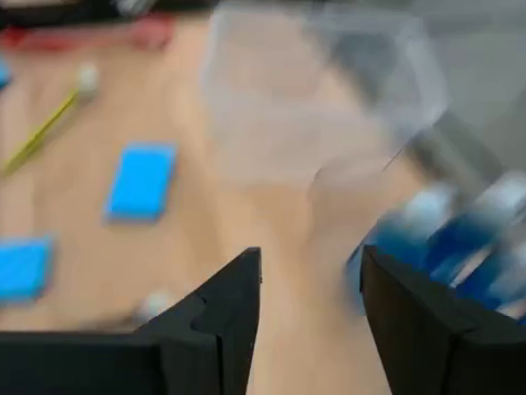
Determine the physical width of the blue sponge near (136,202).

Roughly 66 millimeters

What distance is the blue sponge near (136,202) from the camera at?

Roughly 418 millimeters

